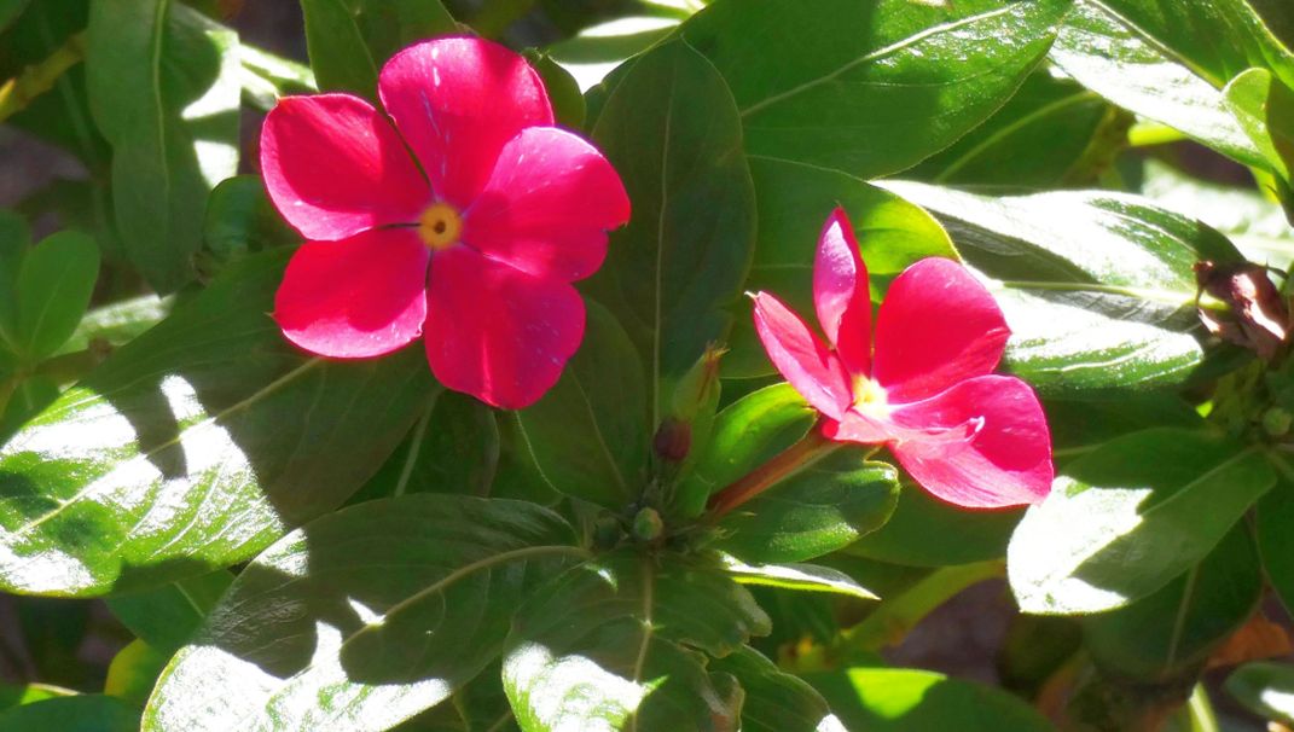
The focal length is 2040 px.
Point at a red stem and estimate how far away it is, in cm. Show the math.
Pixel: (770, 472)
Edge pixels: (711, 511), (827, 439)
Apparent size = sqrt((827 - 711)**2 + (511 - 439)**2) = 137 px
Actual size ~ 1.4 cm
Distance = focal length * actual size / apparent size = 2040 * 1.4 / 137 = 20.8 cm
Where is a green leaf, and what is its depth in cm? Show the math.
Pixel: (677, 213)
Edge pixels: (654, 429), (677, 41)
Apparent size = sqrt((677 - 654)**2 + (429 - 41)**2) = 389 px
Actual size ~ 4.3 cm
Distance = focal length * actual size / apparent size = 2040 * 4.3 / 389 = 22.6 cm
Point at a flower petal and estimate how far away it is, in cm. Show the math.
Pixel: (460, 108)
Edge pixels: (440, 39), (485, 184)
Apparent size = sqrt((485 - 440)**2 + (184 - 39)**2) = 152 px
Actual size ~ 1.5 cm
Distance = focal length * actual size / apparent size = 2040 * 1.5 / 152 = 20.1 cm
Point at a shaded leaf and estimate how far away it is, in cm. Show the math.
Pixel: (1131, 518)
Edge pixels: (1013, 586), (1255, 452)
Apparent size = sqrt((1255 - 1013)**2 + (586 - 452)**2) = 277 px
Actual size ~ 3.3 cm
Distance = focal length * actual size / apparent size = 2040 * 3.3 / 277 = 24.3 cm
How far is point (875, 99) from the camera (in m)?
0.234
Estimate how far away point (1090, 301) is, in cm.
24.2
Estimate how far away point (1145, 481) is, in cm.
24.5
